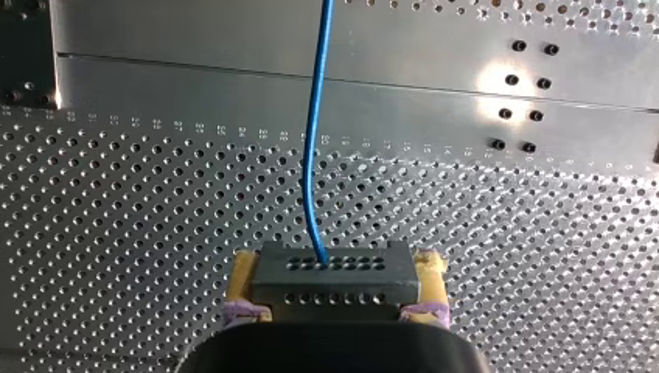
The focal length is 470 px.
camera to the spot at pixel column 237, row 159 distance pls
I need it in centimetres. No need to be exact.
45cm
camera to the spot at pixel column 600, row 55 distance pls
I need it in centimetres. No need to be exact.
43cm
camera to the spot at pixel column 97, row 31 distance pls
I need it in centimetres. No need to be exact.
42cm
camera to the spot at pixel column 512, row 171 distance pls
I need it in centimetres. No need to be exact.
46cm
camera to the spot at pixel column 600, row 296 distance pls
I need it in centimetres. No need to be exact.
51cm
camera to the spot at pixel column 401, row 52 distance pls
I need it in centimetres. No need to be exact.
42cm
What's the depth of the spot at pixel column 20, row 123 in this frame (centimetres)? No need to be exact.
44cm
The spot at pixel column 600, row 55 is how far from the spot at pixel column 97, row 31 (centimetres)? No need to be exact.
45cm
